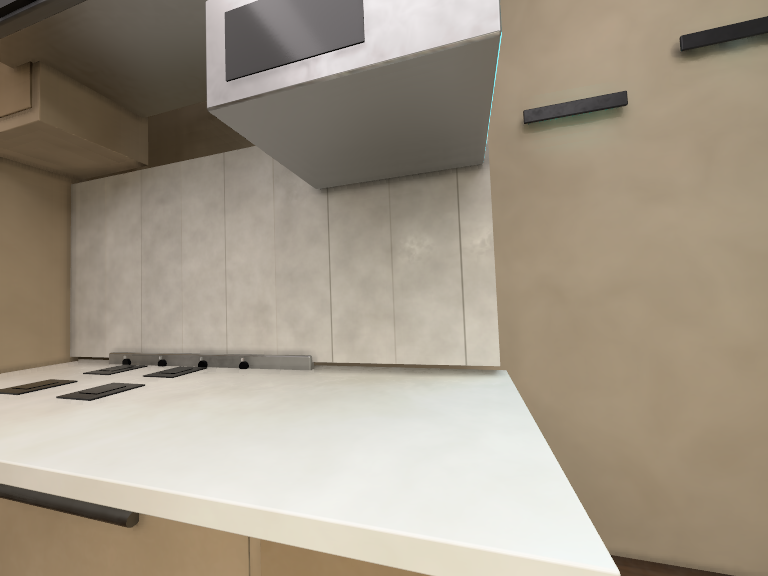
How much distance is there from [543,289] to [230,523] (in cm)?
148.2

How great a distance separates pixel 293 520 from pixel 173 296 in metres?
1.499

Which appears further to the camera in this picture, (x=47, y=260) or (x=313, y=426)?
(x=47, y=260)

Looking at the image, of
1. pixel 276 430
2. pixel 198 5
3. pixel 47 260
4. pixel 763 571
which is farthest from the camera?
pixel 47 260

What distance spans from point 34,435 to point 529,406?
1754mm

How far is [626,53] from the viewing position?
1.385 metres

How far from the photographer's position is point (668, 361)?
4.288ft

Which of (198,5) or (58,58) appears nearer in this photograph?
(198,5)

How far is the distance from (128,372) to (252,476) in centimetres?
130.8

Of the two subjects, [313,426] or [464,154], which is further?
[464,154]

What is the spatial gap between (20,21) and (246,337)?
1357 mm

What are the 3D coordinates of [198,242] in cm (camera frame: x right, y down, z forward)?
(-94.5, -23.2, 148.4)

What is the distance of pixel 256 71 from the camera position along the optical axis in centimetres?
71.1

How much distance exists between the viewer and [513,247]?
1.494 metres

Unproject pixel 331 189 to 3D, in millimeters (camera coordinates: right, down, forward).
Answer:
(-233, -437, 1293)

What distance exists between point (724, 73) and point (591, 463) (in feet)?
6.069

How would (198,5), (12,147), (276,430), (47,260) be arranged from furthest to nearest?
1. (47,260)
2. (12,147)
3. (198,5)
4. (276,430)

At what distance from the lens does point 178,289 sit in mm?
1510

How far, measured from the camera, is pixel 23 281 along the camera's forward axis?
154.9 centimetres

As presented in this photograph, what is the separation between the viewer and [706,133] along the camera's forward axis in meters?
1.294

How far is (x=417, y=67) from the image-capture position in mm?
640

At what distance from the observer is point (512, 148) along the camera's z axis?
59.40 inches

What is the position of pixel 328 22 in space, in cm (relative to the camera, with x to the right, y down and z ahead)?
(-12.6, -60.3, 66.2)
